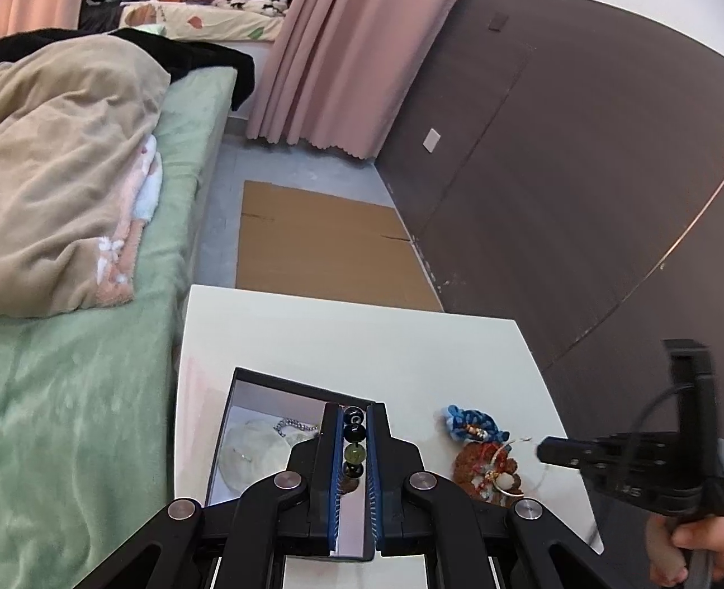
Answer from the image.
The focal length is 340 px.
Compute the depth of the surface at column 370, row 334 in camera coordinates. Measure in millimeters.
367 millimeters
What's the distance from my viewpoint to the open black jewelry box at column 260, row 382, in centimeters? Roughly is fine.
23 centimeters
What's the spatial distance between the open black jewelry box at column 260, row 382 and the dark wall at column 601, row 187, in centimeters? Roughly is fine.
85 centimeters
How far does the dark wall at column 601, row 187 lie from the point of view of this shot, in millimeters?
663 millimeters
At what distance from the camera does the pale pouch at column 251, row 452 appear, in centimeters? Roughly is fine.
22 centimeters
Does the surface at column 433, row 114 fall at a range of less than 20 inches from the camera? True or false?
false
